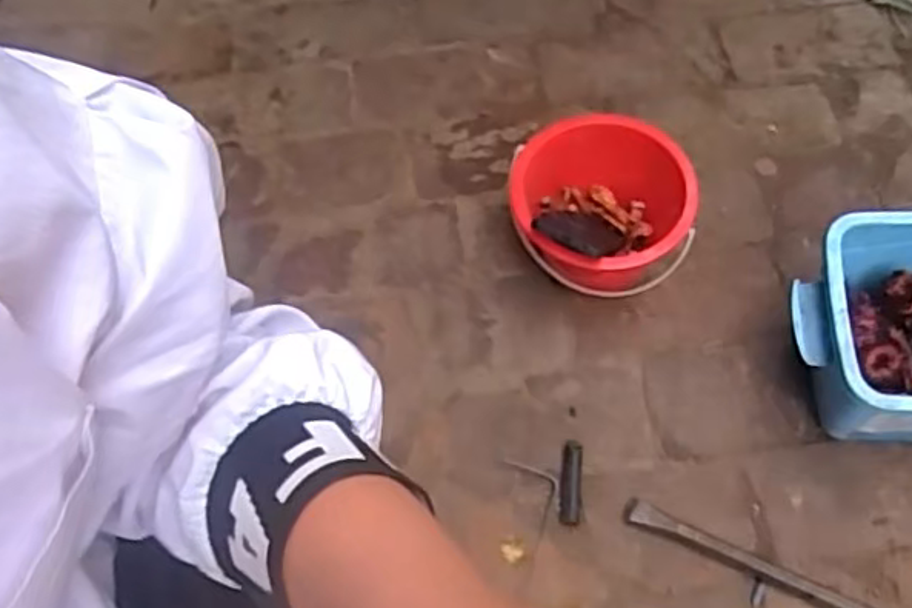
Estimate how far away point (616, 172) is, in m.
0.857
